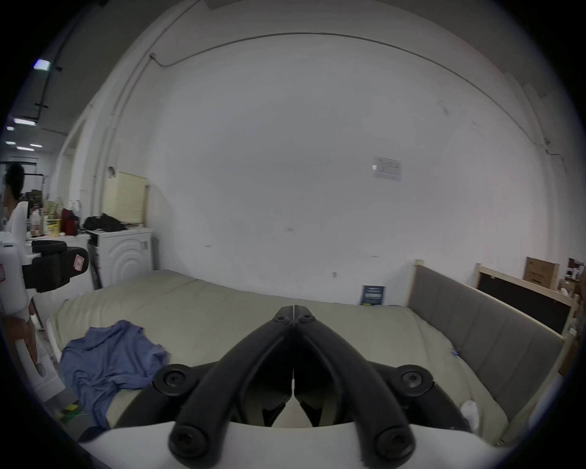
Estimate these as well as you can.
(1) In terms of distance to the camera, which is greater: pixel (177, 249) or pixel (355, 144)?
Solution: pixel (177, 249)
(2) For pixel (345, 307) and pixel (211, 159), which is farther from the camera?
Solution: pixel (211, 159)
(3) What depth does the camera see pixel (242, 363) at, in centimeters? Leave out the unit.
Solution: 5.3
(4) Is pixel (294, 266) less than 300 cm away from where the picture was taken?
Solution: yes
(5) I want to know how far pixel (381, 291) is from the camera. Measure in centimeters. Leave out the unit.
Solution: 113.7
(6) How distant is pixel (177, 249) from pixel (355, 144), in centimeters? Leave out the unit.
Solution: 170.1
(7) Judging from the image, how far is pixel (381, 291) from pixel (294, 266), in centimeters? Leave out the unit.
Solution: 68.1
